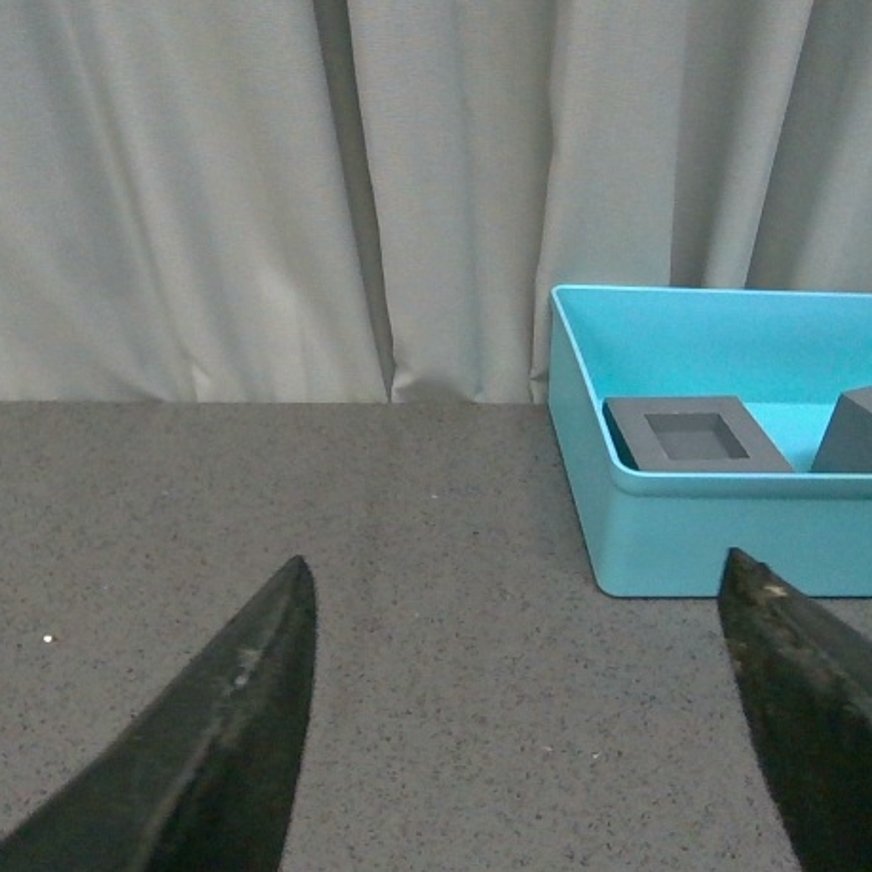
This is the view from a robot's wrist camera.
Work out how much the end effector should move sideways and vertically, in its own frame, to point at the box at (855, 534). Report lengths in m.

Right by 0.228 meters and down by 0.193 meters

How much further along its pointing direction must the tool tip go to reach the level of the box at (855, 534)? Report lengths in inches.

Around 10.3 inches

